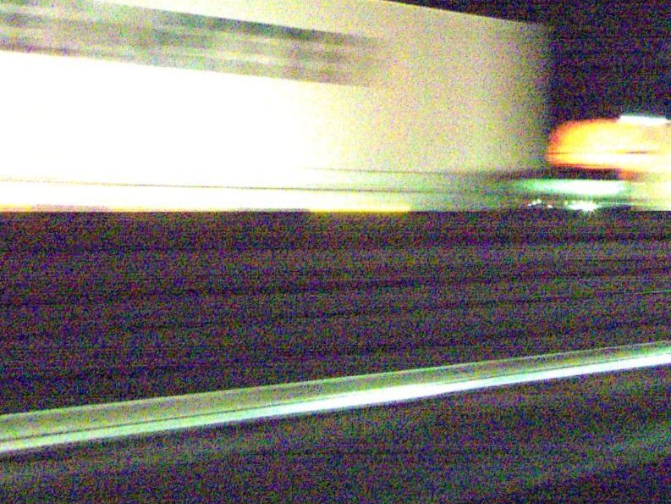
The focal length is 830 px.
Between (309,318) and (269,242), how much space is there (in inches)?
16.5

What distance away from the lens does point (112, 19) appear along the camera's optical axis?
34.6 ft

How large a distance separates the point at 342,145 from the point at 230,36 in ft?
7.07

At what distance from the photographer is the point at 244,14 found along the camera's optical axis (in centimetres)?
1130

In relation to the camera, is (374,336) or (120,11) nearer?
(374,336)

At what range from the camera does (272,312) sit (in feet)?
13.1

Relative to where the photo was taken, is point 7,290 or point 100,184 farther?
point 100,184

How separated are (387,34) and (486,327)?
8.45 meters

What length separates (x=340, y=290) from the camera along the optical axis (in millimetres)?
4189

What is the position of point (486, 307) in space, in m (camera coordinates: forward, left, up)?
(4.53, -0.83, -0.29)

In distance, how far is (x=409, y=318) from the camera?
434 cm

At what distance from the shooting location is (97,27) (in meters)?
10.5

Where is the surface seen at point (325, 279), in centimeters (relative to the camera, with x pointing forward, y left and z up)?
(418, 4, -12)

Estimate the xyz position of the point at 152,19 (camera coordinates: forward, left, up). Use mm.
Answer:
(10784, 2328, 2864)

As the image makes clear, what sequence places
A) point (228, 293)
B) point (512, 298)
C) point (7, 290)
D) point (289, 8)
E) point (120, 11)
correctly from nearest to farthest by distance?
1. point (7, 290)
2. point (228, 293)
3. point (512, 298)
4. point (120, 11)
5. point (289, 8)

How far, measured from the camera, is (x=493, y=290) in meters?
4.53

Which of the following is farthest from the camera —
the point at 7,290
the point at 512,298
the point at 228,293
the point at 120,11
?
the point at 120,11

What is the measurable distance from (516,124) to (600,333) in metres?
8.90

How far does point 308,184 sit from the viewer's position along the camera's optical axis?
38.9 ft

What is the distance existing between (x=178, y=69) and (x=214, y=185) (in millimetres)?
1538

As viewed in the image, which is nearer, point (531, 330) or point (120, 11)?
point (531, 330)

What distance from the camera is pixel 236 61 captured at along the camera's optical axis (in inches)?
445

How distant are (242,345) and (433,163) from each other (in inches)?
361
